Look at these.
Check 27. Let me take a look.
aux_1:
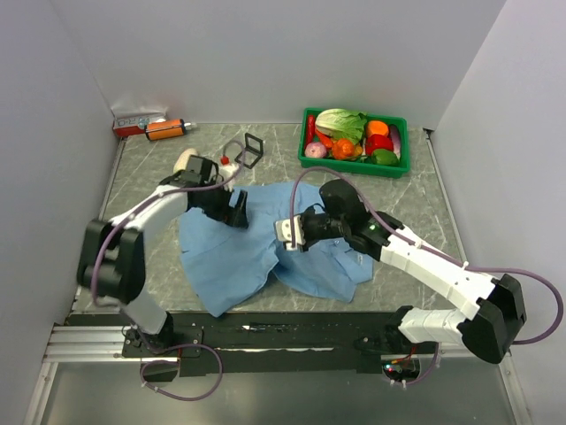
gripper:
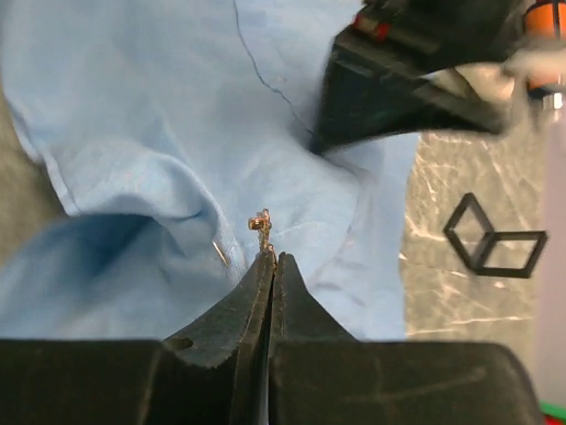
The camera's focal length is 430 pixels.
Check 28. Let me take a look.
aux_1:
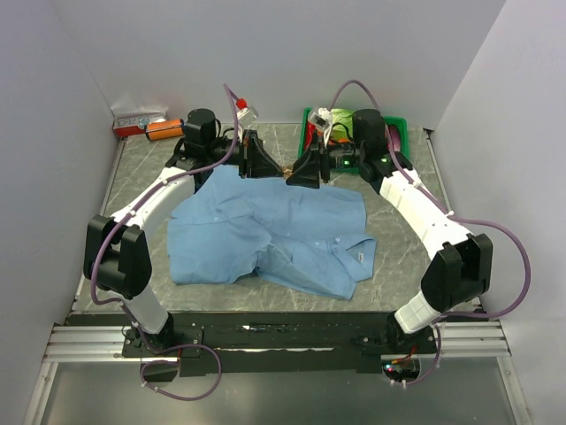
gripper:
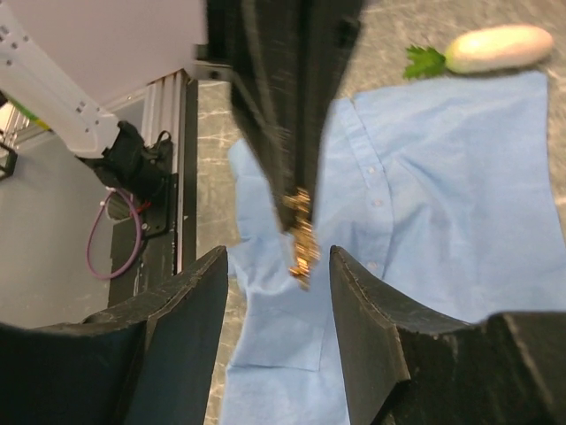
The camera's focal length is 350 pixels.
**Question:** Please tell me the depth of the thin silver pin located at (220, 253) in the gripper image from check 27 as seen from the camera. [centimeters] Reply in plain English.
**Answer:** Roughly 26.1 cm from the viewpoint.

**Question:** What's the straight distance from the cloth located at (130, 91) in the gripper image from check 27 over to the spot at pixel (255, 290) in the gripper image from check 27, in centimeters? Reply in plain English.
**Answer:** It's about 25.3 cm.

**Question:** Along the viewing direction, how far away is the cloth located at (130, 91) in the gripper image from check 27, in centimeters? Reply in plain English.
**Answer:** 31.1 cm from the camera.

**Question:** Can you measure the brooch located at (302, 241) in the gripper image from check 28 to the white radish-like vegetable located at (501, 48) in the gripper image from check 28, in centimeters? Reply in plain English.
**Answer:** roughly 47.1 cm

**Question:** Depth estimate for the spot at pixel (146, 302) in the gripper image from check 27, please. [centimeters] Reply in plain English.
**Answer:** 27.4 cm or so.

